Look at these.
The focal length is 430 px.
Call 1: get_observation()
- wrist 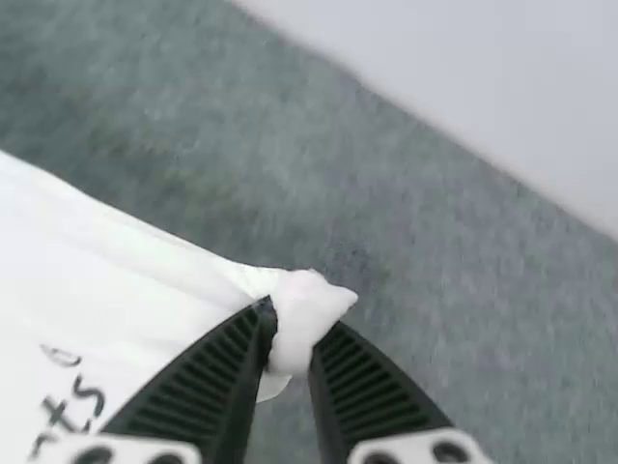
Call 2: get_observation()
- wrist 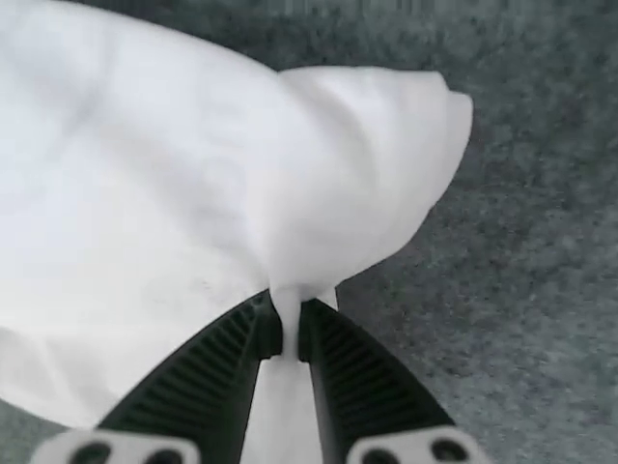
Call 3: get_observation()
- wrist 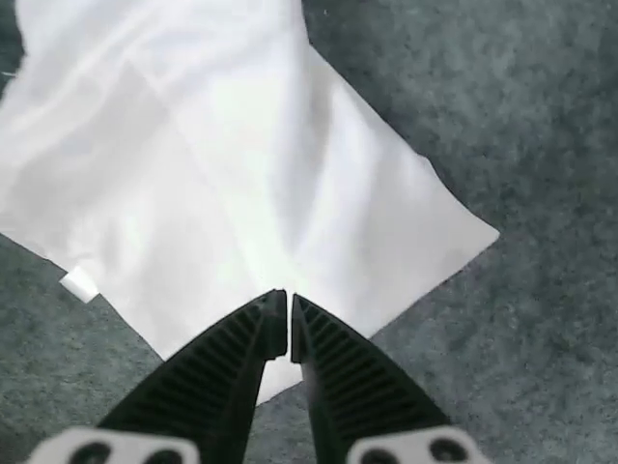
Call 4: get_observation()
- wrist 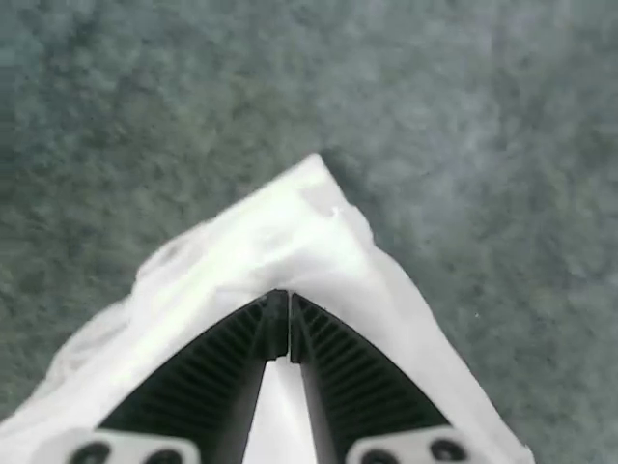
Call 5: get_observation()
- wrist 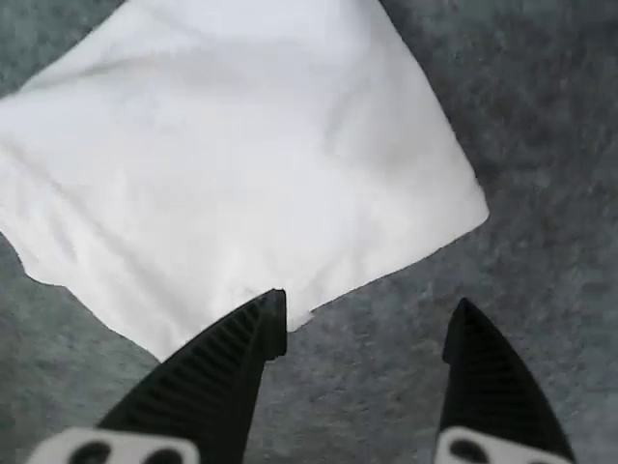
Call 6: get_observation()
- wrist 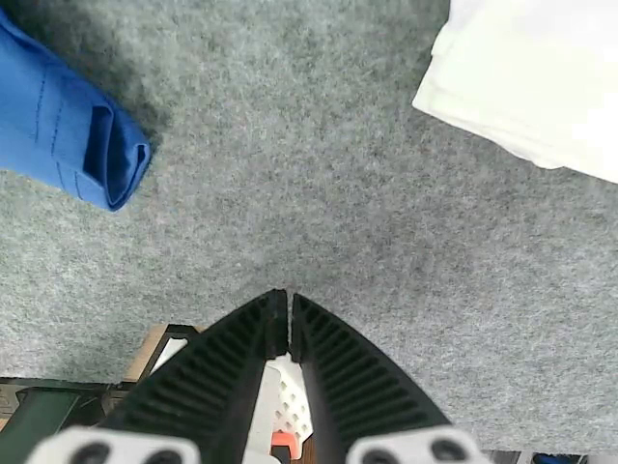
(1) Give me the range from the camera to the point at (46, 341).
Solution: 10.1 inches
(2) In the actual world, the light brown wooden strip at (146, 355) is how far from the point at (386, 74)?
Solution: 8.1 inches
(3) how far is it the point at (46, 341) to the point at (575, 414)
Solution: 12.5 inches
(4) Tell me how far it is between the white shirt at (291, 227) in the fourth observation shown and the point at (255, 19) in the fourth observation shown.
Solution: 2.2 inches
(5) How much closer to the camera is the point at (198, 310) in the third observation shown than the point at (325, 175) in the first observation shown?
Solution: 4.5 inches
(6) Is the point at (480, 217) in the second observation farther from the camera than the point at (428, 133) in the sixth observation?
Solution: Nope
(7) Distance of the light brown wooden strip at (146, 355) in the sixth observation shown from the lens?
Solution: 10.1 inches
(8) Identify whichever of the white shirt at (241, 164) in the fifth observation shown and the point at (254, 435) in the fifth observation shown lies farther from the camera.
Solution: The point at (254, 435) in the fifth observation shown
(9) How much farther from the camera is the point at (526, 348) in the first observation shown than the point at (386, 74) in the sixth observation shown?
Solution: 8.2 inches
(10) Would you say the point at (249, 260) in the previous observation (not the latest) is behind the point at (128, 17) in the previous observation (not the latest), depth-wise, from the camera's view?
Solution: Yep
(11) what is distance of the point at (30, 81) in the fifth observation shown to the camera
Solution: 7.0 inches
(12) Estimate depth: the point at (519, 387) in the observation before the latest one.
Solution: 3.5 inches
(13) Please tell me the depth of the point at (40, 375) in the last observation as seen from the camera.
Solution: 10.7 inches
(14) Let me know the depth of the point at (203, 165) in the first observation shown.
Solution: 11.4 inches
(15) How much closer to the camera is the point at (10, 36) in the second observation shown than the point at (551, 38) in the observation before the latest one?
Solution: 1.9 inches
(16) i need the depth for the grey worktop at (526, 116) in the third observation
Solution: 7.0 inches
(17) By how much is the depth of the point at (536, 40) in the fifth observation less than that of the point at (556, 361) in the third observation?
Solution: 2.2 inches
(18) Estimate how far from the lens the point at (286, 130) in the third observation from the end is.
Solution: 4.8 inches
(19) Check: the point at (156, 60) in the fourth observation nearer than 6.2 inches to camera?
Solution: Yep
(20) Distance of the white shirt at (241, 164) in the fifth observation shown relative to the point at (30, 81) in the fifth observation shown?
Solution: 3.6 inches
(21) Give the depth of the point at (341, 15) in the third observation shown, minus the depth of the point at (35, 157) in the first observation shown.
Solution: -3.4 inches
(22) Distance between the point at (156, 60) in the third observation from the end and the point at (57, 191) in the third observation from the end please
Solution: 1.9 inches
